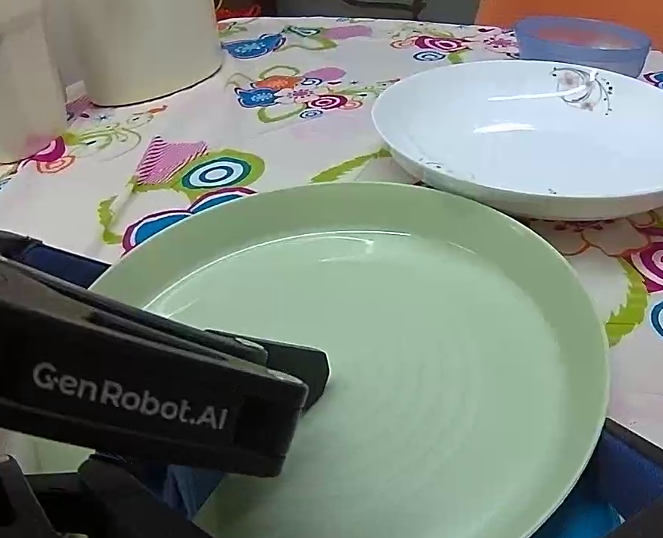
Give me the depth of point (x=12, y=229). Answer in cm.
29.4 cm
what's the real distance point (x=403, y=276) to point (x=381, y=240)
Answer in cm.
2.5 cm
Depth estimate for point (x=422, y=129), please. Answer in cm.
29.6 cm
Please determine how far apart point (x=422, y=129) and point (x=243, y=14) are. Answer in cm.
141.3 cm
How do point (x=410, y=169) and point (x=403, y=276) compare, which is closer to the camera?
point (x=403, y=276)
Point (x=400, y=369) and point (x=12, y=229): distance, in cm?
25.2 cm
